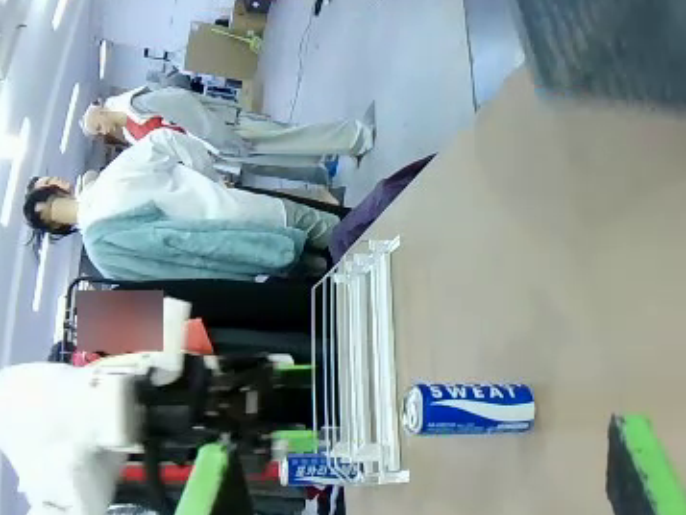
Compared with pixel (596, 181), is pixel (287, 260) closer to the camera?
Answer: No.
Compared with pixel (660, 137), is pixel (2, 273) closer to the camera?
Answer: No.
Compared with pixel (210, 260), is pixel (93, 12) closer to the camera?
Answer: No.
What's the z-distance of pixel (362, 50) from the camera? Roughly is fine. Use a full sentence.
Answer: Pixel (362, 50) appears at a camera distance of 363 centimeters.
